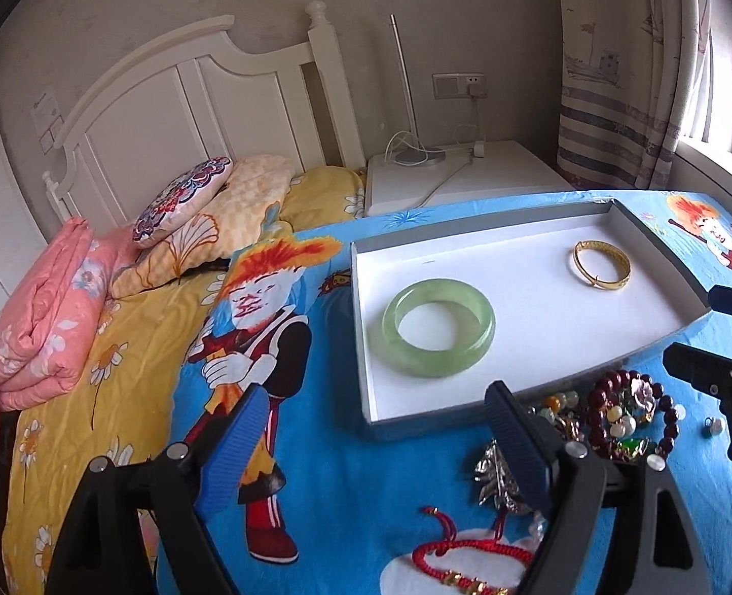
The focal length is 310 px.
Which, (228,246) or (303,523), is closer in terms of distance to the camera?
(303,523)

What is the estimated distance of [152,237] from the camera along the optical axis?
68.8 cm

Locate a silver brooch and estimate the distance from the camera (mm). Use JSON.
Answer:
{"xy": [498, 481], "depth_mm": 131}

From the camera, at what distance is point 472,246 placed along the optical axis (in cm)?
27.6

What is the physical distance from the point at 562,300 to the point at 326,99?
0.868 metres

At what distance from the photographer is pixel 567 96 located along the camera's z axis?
56.6 cm

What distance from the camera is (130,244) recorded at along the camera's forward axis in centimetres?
81.3

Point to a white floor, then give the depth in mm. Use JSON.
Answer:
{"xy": [519, 341], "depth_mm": 196}

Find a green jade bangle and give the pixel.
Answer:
[439,326]

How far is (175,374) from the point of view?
0.466 meters

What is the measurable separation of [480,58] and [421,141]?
0.357 m

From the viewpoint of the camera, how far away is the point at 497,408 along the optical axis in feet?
0.300

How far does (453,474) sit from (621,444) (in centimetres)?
10.1

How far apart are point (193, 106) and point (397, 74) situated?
2.181ft

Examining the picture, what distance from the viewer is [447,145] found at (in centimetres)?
90.2

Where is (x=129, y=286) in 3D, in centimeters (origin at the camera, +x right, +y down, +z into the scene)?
(-67.2, -3.5, 70.3)

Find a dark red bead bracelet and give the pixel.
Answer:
[626, 407]

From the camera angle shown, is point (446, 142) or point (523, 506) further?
point (446, 142)

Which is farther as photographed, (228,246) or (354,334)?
(228,246)

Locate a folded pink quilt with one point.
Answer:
(44, 315)

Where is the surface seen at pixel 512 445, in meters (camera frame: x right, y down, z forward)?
(0.043, 0.044, 0.078)

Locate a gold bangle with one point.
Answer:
[602,265]

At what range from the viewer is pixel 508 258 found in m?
0.256
